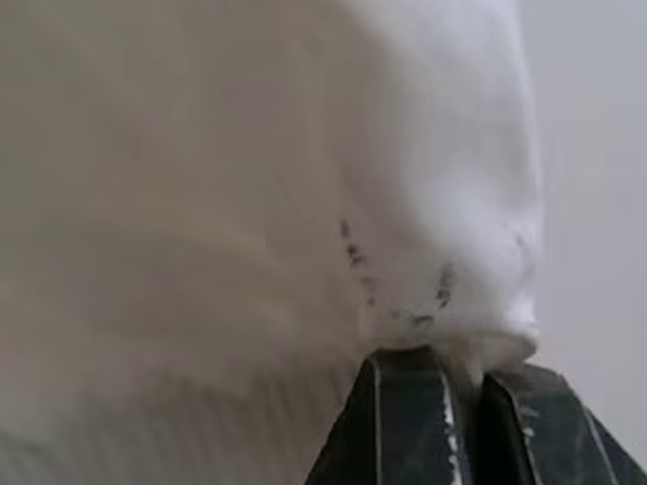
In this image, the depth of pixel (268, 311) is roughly 9.6cm.
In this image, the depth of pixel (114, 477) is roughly 10.9cm.
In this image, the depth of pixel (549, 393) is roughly 7.4cm.
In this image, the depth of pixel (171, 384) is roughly 10.8cm.
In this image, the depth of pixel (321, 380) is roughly 9.9cm.
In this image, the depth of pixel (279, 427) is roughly 10.5cm.
